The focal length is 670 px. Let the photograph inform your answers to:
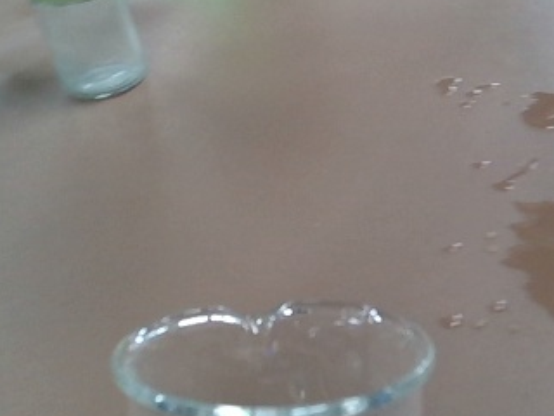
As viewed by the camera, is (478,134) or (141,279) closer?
(141,279)

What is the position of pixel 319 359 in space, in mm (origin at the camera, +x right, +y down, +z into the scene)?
(12, 40, 179)

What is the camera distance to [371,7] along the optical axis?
0.66 metres

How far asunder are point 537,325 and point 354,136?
0.20 metres

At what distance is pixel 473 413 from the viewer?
0.942 ft

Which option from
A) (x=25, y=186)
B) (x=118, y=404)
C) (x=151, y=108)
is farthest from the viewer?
(x=151, y=108)

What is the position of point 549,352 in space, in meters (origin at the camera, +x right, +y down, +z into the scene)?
(0.128, 0.068, 0.304)

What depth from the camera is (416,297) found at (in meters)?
0.35

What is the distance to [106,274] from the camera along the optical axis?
0.40 m

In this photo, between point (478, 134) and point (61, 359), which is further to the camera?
point (478, 134)

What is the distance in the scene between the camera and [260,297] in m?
0.36

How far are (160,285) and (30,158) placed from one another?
0.19 m

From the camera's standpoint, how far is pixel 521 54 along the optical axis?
0.54 m

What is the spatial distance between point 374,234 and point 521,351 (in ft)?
0.37

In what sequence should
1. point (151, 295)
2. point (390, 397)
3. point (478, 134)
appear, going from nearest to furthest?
1. point (390, 397)
2. point (151, 295)
3. point (478, 134)

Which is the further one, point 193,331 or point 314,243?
point 314,243

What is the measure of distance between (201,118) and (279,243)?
6.65 inches

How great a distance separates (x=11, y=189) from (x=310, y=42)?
0.933ft

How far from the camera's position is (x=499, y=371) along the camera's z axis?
302mm

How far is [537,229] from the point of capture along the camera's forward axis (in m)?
0.37

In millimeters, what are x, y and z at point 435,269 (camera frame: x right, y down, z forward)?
(87, 33, 360)

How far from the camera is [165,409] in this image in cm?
10.5

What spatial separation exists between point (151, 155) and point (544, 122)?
282 millimetres
